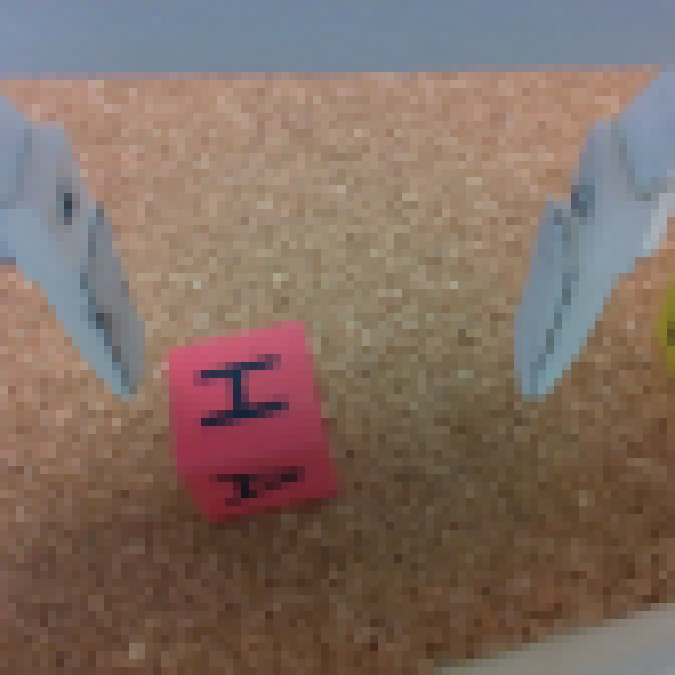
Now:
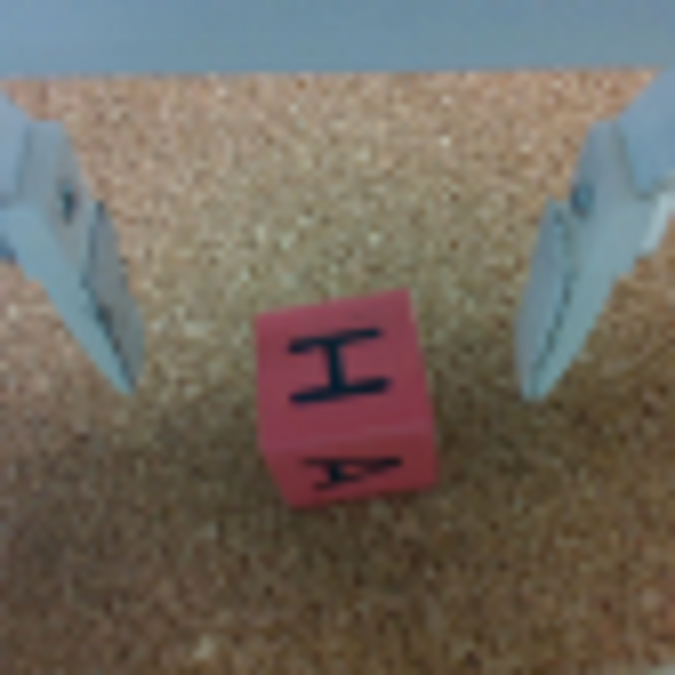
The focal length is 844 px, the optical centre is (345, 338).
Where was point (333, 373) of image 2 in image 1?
[237, 398]
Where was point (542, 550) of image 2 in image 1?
[431, 545]
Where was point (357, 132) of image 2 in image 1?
[268, 180]
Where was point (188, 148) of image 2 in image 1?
[114, 200]
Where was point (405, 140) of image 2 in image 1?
[311, 186]
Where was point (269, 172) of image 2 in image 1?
[188, 219]
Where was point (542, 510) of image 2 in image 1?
[432, 510]
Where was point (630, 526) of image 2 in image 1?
[507, 519]
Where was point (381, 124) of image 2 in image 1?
[289, 172]
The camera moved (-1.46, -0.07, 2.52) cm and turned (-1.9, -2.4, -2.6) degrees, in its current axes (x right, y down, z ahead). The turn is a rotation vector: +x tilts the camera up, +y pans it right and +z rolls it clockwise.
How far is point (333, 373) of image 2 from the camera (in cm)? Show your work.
Same point in image 1: (237, 398)
Lens distortion: small
With the camera's turn undone = (237, 398) rotated by (1.9, 2.4, 2.6) degrees = (271, 366)
Parallax in x = 271 − 333 = -62 px
Pixels from centre = 271 − 345 = -74 px
Depth = (focal length × move right − pixels from centre × move ahead) ÷ parallax = (844 × (-1.46) − (-74) × 2.52) ÷ (-62) = (-1232.24 − (-186.48)) ÷ (-62) = -1045.76 ÷ (-62) = 16.9 cm
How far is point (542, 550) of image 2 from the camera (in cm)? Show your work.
Same point in image 1: (431, 545)
Lens distortion: small
With the camera's turn undone = (431, 545) rotated by (1.9, 2.4, 2.6) degrees = (457, 521)
Parallax in x = 457 − 542 = -85 px
Pixels from centre = 457 − 345 = 112 px
Depth = (focal length × move right − pixels from centre × move ahead) ÷ parallax = (844 × (-1.46) − 112 × 2.52) ÷ (-85) = (-1232.24 − 282.24) ÷ (-85) = -1514.48 ÷ (-85) = 17.8 cm
